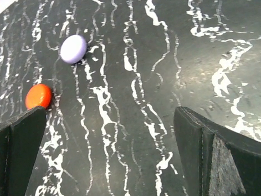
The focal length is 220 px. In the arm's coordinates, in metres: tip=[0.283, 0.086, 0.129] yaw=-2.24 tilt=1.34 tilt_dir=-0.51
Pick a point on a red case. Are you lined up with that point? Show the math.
Red case: pixel (38, 96)
Going straight down, the gripper lands at: (171, 136)
Error right in the picture ≈ -0.210 m
Error up in the picture ≈ 0.085 m
Picture right, in the arm's axes = (cos(yaw), sin(yaw)) = (cos(-2.24), sin(-2.24)) = (-0.620, -0.784)
Picture up, in the arm's axes = (-sin(yaw), cos(yaw)) = (0.784, -0.620)
Move = error right × picture right + error up × picture up = -0.210 × (-0.620, -0.784) + 0.085 × (0.784, -0.620) = (0.197, 0.112) m
Target = tip + move = (0.283, 0.086) + (0.197, 0.112) = (0.480, 0.198) m
Distance to move = √(0.197² + 0.112²) = 0.227 m
Lined up (within 0.02 m)? 0.227 ≥ 0.02, so no
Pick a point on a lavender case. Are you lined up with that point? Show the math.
Lavender case: pixel (74, 49)
Going straight down, the gripper lands at: (171, 136)
Error right in the picture ≈ -0.138 m
Error up in the picture ≈ 0.151 m
Picture right, in the arm's axes = (cos(yaw), sin(yaw)) = (cos(-2.24), sin(-2.24)) = (-0.620, -0.784)
Picture up, in the arm's axes = (-sin(yaw), cos(yaw)) = (0.784, -0.620)
Move = error right × picture right + error up × picture up = -0.138 × (-0.620, -0.784) + 0.151 × (0.784, -0.620) = (0.204, 0.015) m
Target = tip + move = (0.283, 0.086) + (0.204, 0.015) = (0.487, 0.101) m
Distance to move = √(0.204² + 0.015²) = 0.205 m
Lined up (within 0.02 m)? 0.205 ≥ 0.02, so no
